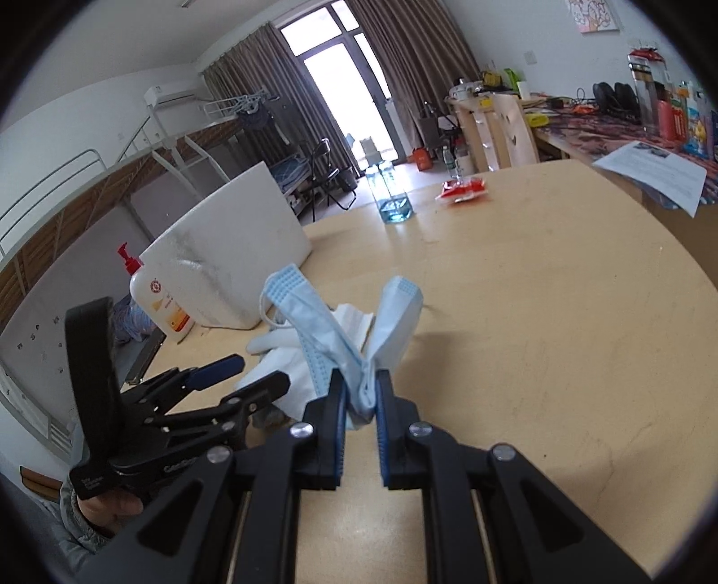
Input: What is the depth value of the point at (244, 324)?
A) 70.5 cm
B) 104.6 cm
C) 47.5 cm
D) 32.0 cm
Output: D) 32.0 cm
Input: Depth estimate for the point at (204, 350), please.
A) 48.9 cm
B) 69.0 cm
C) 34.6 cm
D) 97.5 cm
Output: C) 34.6 cm
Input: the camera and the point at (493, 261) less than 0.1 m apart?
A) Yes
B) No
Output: B) No
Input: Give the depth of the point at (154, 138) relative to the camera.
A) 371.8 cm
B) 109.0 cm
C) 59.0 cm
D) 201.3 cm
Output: D) 201.3 cm
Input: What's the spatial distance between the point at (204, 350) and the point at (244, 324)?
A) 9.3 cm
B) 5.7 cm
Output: A) 9.3 cm
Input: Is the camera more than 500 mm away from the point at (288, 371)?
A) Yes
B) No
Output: B) No
